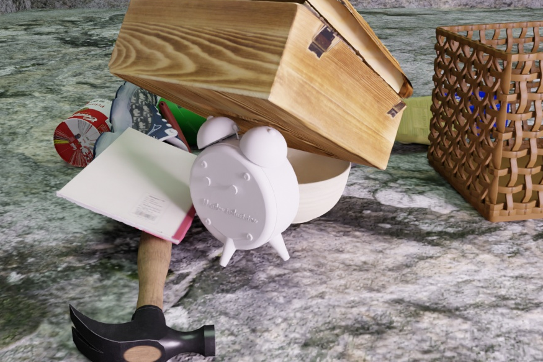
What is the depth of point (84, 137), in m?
0.946
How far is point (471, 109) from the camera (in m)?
1.018
